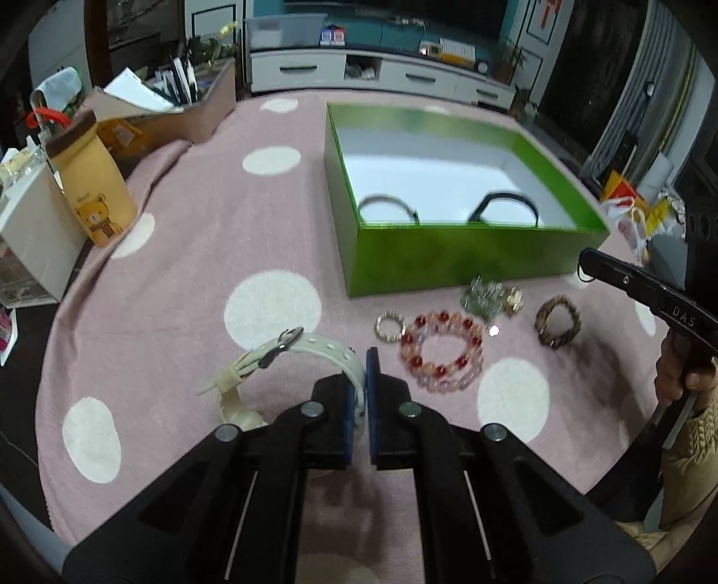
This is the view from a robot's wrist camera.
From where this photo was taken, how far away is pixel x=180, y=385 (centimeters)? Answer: ~14.9cm
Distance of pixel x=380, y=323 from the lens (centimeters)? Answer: ~19.6cm
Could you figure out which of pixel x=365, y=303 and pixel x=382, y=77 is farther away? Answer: Pixel x=382, y=77
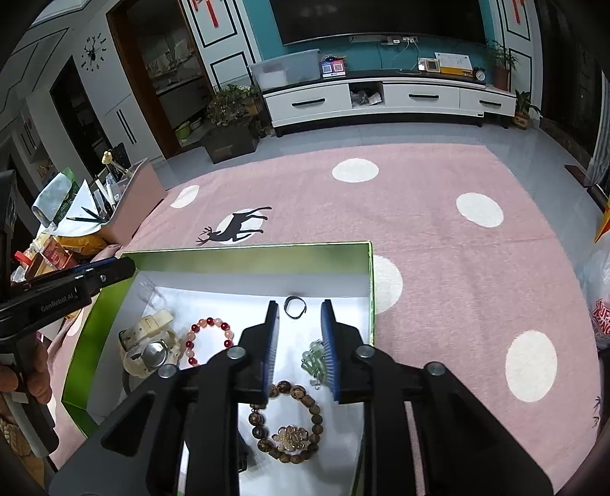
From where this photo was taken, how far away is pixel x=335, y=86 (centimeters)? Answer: ~130.7cm
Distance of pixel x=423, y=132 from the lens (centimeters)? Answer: ~130.7cm
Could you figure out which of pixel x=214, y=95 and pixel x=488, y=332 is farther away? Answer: Pixel x=214, y=95
